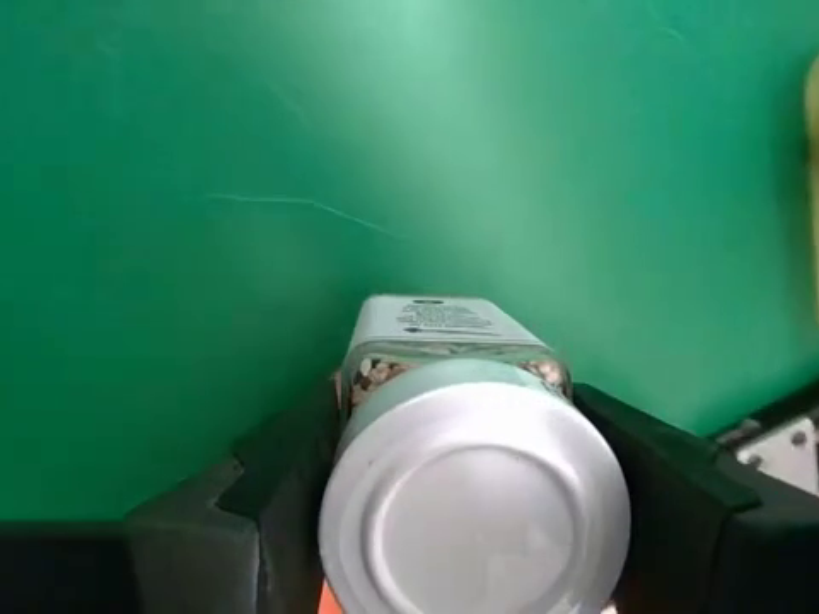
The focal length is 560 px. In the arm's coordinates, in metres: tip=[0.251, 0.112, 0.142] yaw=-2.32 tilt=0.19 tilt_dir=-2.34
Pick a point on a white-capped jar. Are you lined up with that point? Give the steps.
White-capped jar: pixel (468, 495)
Where the gripper would land: (457, 404)
Gap right in the image ≈ -0.008 m
Gap up in the image ≈ 0.007 m (as if seen from straight overhead; perspective puts the point's pixel below the landing spot)
Image right, in the arm's axes = (cos(yaw), sin(yaw)) = (cos(-2.32), sin(-2.32)) = (-0.681, -0.732)
Image up, in the arm's axes = (-sin(yaw), cos(yaw)) = (0.732, -0.681)
Move = gap right × image right + gap up × image up = -0.008 × (-0.681, -0.732) + 0.007 × (0.732, -0.681) = (0.011, 0.001) m
Target = tip + move = (0.251, 0.112) + (0.011, 0.001) = (0.262, 0.113) m
Length of the move = √(0.011² + 0.001²) = 0.011 m
Lined up (within 0.02 m)? 0.011 < 0.02, so yes
